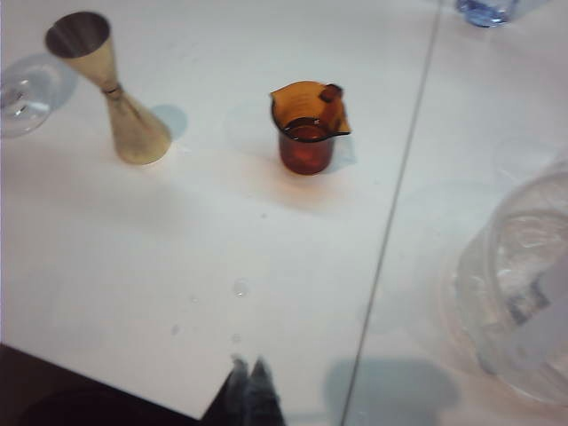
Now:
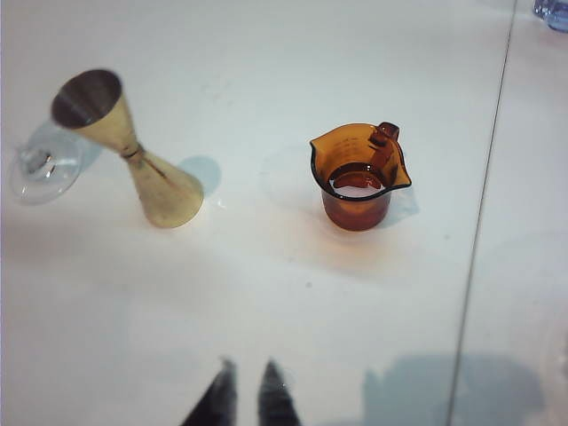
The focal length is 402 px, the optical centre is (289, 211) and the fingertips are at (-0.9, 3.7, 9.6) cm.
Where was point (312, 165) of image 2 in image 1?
[272, 112]
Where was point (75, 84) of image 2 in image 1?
[67, 21]
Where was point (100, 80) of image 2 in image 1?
[90, 20]
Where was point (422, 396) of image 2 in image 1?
[349, 301]
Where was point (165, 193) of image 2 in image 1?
[138, 131]
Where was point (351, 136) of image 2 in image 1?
[304, 92]
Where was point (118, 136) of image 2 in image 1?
[102, 71]
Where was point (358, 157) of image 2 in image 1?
[310, 112]
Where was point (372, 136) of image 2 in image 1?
[321, 93]
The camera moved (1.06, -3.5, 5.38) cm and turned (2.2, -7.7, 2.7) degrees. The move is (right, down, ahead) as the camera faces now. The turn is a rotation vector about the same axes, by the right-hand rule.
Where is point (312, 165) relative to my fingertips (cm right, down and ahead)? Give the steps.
In image 1: (272, 112)
Lens distortion: small
With the camera's turn undone = (272, 112) rotated by (-2.2, 7.7, -2.7) degrees = (322, 128)
Disparity in y = 128 − 165 = -37 px
Pixels from centre = 128 − 211 = -83 px
Depth = (focal length × move down − pixels from centre × move ahead) ÷ disparity = (402 × (-3.5) − (-83) × 5.38) ÷ (-37) = (-1407 − (-446.54)) ÷ (-37) = -960.46 ÷ (-37) = 26.0 cm
Right of the camera = (x − centre x) × depth ÷ focal length = (312 − 289) × 26.0 ÷ 402 = 1.5 cm
Down from the camera = (y − centre y) × depth ÷ focal length = (165 − 211) × 26.0 ÷ 402 = -3.0 cm
Offset = (right, down, depth) − fingertips = (1.5, -3.0, 26.0) − (-0.9, 3.7, 9.6) = (2.4, -6.7, 16.4) cm
Between the fingers? no
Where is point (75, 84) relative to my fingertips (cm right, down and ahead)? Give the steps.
In image 1: (67, 21)
Lens distortion: small
With the camera's turn undone = (67, 21) rotated by (-2.2, 7.7, -2.7) degrees = (128, 59)
Disparity in x = 128 − 75 = 53 px
Pixels from centre = 128 − 289 = -161 px
Depth = (focal length × move right − pixels from centre × move ahead) ÷ disparity = (402 × 1.06 − (-161) × 5.38) ÷ 53 = (426.12 − (-866.18)) ÷ 53 = 1292.3 ÷ 53 = 24.4 cm
Right of the camera ≈ -12.9 cm
Down from the camera ≈ -7.6 cm
Offset = (right, down, depth) − fingertips = (-12.9, -7.6, 24.4) − (-0.9, 3.7, 9.6) = (-12.0, -11.3, 14.8) cm
Between the fingers? no
